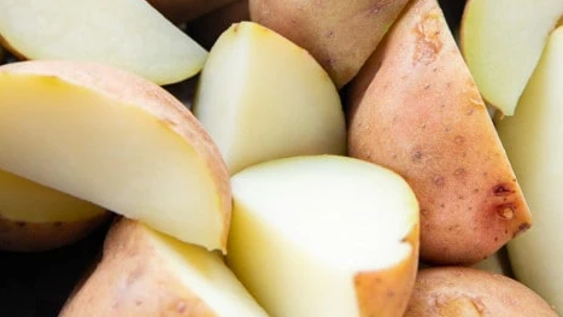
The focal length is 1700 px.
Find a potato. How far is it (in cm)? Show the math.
Position in the image: (435, 136)
Edge pixels: (392, 28), (484, 257)
Size in pixels = sqrt((484 - 392)^2 + (257 - 28)^2) = 247 px
Physical size: about 5.1 cm
Distance from the camera = focal length * physical size / size in pixels = 1700 * 5.1 / 247 = 35.1 cm
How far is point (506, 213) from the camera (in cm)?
34.7
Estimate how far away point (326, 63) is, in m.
0.37
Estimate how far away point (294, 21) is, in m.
0.37
